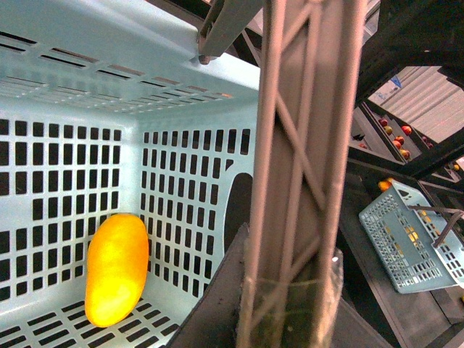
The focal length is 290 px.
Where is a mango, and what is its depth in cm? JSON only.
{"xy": [117, 268], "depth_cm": 29.0}
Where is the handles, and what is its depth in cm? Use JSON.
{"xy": [225, 27], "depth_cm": 12.0}
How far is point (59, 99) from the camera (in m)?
0.256
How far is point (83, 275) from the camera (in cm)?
31.8
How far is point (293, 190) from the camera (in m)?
0.063
